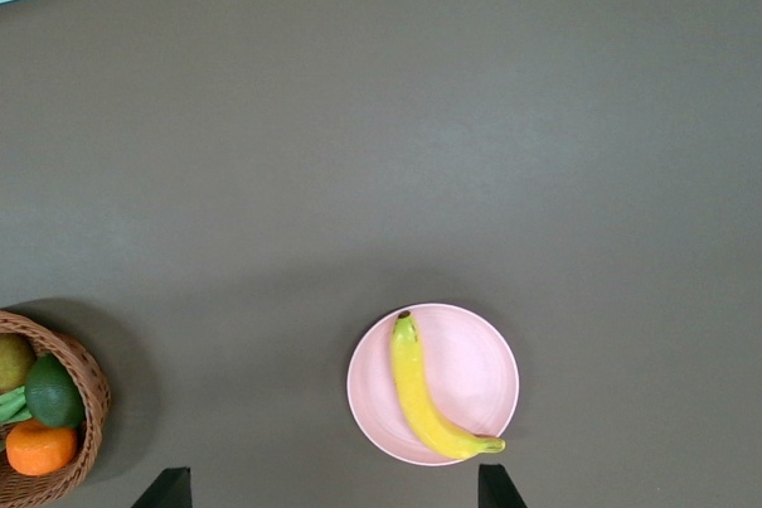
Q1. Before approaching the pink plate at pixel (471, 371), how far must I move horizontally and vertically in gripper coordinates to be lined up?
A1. Right by 13.8 cm and down by 7.5 cm

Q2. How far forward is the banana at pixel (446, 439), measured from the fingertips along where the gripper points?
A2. 38.4 cm

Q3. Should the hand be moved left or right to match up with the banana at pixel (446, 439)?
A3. Right

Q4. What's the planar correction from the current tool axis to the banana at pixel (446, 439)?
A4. Right by 10.6 cm and down by 15.0 cm

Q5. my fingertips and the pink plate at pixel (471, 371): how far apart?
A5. 43.4 cm

